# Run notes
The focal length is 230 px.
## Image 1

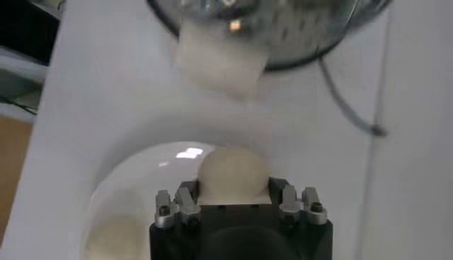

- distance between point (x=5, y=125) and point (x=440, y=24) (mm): 1541
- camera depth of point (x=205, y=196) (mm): 227
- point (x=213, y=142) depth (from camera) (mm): 406
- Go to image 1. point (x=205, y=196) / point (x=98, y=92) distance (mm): 281
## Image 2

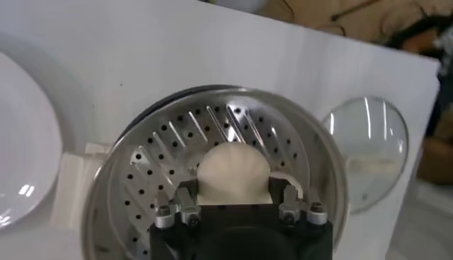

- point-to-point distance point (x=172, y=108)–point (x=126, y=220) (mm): 157
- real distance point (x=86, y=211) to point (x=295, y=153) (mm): 261
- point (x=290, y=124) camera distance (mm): 315
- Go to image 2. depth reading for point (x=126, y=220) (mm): 298
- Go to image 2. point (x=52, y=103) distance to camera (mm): 380
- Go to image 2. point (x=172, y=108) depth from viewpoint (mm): 280
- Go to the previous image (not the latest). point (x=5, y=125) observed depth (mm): 1023
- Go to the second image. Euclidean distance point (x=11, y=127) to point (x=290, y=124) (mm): 432
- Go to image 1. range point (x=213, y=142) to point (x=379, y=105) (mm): 334
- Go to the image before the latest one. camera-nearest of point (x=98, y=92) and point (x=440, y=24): point (x=98, y=92)
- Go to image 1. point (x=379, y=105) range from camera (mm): 453
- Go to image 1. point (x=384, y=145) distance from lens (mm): 448
